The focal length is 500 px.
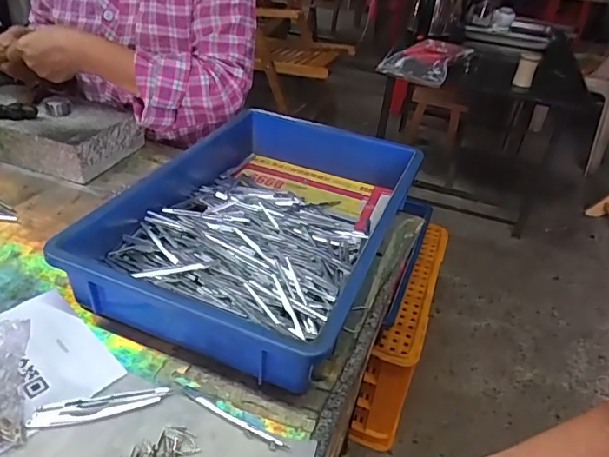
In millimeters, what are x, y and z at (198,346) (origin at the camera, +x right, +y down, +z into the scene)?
(-99, 109, 464)

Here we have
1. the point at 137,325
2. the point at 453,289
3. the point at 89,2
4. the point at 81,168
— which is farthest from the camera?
the point at 453,289

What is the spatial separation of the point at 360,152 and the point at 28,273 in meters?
0.464

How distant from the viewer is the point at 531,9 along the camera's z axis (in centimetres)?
202.6

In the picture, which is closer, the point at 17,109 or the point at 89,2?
the point at 17,109

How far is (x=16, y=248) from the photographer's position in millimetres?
564

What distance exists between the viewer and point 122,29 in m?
0.786

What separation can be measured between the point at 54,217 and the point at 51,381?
0.836 ft

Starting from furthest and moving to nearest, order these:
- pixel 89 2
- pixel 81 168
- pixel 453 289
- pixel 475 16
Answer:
pixel 475 16, pixel 453 289, pixel 89 2, pixel 81 168

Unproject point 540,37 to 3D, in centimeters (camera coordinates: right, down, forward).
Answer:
(69.0, -55.7, 145.7)

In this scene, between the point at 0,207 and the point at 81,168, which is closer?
the point at 0,207

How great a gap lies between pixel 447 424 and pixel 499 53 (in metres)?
1.050

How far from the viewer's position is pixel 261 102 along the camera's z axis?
1.989m

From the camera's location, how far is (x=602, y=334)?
1.236 metres

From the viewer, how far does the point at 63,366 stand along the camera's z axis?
17.47 inches

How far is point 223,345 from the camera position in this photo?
0.438 metres

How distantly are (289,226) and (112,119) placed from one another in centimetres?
33.4

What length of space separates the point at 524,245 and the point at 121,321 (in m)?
1.344

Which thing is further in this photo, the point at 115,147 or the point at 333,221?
the point at 115,147

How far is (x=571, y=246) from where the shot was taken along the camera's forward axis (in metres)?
1.514

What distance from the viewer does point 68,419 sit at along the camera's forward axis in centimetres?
40.3

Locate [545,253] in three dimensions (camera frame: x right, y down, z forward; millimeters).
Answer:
(723, 74, 1498)

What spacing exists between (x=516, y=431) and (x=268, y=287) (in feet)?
2.568
